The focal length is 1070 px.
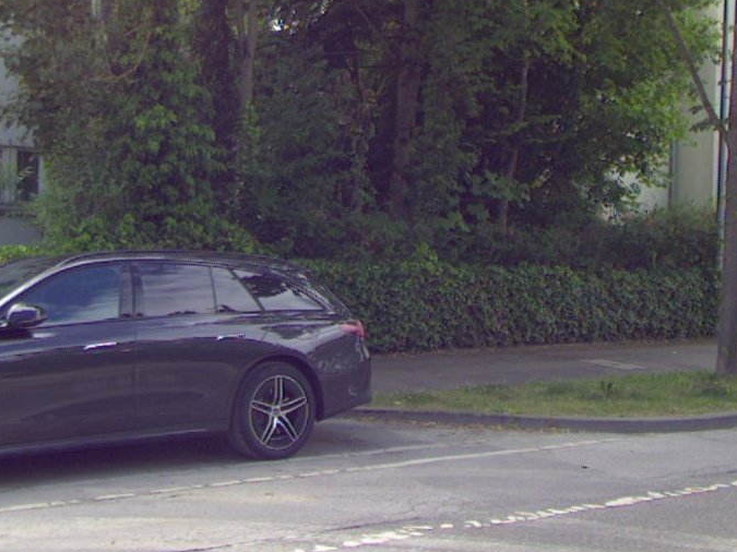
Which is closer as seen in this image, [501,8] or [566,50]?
[501,8]

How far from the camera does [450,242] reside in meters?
15.1

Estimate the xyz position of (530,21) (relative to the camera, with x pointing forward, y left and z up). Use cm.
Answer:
(1644, -240, 369)

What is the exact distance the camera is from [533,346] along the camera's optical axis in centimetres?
1497

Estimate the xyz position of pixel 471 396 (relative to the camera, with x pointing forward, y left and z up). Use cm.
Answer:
(1037, -95, -109)

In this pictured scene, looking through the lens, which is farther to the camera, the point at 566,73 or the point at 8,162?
the point at 566,73

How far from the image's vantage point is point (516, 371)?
41.6 feet

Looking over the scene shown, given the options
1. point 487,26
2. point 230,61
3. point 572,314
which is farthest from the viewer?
point 572,314

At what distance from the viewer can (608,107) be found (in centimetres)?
1614

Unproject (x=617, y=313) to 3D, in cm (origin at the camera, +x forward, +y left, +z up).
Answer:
(1706, -377, -55)

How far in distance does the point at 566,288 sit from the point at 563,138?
108 inches

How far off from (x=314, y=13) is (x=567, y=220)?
5336 millimetres

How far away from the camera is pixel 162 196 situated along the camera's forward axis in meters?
12.3

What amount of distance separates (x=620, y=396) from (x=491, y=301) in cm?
518

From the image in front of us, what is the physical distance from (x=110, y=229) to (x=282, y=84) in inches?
126

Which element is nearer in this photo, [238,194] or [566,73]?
[238,194]

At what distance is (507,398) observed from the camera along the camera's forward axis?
10105mm

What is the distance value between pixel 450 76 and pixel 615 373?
5.05 m

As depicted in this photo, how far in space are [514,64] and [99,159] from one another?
23.6 feet

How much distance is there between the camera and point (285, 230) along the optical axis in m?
13.5

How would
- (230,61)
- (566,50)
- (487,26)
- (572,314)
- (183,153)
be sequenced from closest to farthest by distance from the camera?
(183,153) < (487,26) < (230,61) < (572,314) < (566,50)

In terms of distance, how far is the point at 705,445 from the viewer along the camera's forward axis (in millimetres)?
8704

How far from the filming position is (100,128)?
12502 mm
